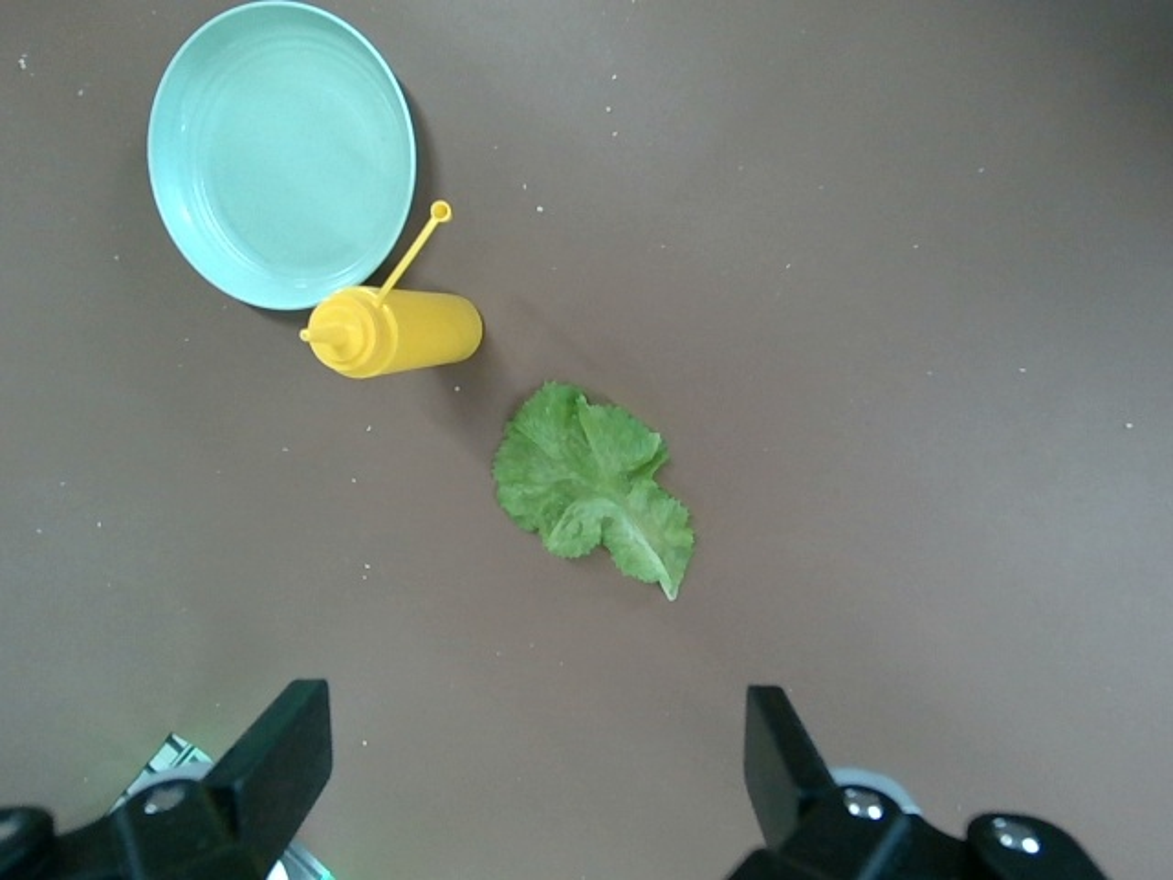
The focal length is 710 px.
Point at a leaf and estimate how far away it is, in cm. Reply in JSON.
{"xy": [598, 486], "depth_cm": 49.3}
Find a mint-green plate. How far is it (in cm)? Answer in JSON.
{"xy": [281, 151], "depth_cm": 49.5}
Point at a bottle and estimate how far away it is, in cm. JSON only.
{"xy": [396, 330], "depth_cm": 36.5}
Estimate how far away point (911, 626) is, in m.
0.479
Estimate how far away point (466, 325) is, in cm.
46.2
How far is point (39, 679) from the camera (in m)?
0.618
